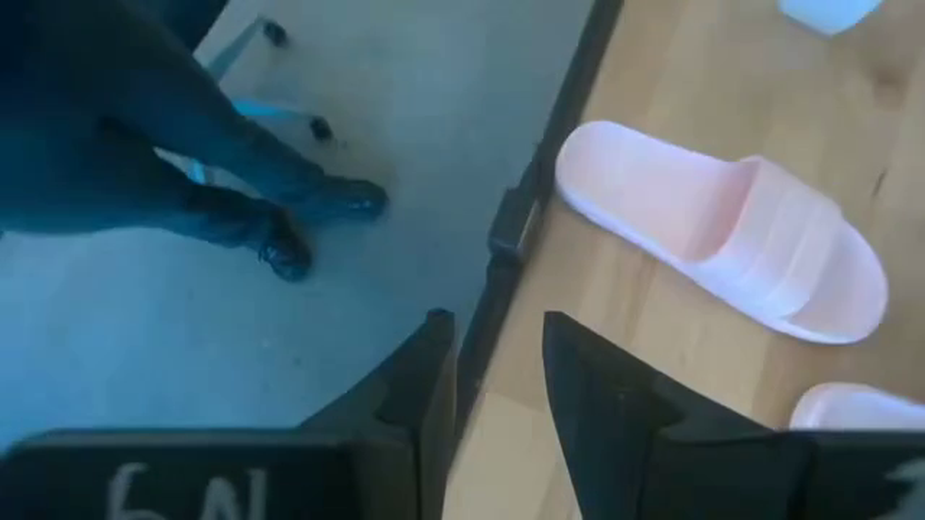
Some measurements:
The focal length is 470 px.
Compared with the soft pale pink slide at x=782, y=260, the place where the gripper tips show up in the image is lower.
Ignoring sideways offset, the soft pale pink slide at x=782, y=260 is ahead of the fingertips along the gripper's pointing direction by 19.6 centimetres.
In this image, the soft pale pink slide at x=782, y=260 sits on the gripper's right.
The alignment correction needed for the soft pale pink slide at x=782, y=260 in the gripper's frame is 20.7 centimetres to the right and 5.4 centimetres down.
